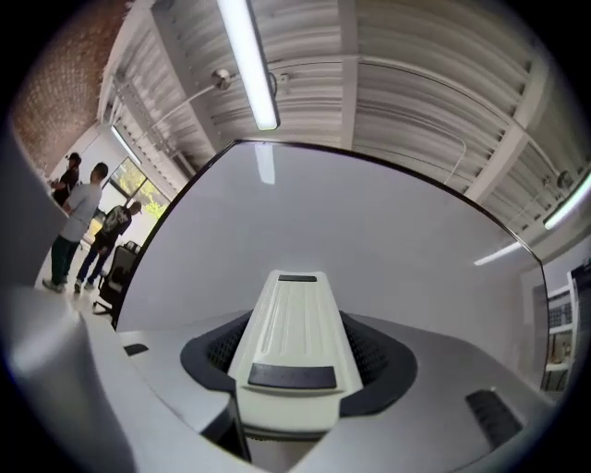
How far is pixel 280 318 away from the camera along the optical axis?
7.8cm

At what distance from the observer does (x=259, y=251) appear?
5.70 inches

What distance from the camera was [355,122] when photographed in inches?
39.52

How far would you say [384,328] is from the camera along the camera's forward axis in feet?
0.340

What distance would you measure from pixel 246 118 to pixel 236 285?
1.915 m

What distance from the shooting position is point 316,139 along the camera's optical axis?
1.293 m

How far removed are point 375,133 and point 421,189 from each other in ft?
4.363

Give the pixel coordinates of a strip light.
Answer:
[247,65]

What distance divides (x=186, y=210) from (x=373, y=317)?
0.943 feet

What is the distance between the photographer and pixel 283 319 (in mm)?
78

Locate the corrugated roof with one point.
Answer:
(388, 74)

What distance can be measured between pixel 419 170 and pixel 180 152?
3.574 metres

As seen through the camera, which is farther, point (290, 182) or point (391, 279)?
point (290, 182)

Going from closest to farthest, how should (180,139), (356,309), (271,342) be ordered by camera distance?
(271,342) → (356,309) → (180,139)

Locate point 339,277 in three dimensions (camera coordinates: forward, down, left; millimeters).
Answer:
(121, 36, -38)

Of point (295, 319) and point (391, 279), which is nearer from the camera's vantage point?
point (295, 319)

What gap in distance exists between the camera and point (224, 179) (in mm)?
219

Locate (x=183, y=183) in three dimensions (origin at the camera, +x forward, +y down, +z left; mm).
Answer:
(2384, -1160, 2430)

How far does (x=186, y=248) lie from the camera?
0.516 ft
